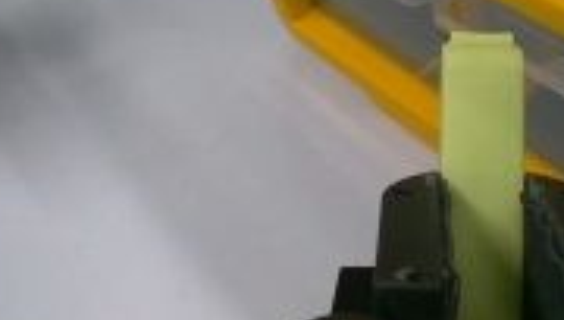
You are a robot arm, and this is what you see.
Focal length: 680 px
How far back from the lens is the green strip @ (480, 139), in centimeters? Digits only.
8.4
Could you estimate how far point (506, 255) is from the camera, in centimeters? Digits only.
8.4
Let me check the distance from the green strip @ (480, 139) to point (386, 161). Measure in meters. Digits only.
0.240
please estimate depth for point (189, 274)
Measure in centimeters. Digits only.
32.1
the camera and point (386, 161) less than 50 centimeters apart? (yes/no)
Yes
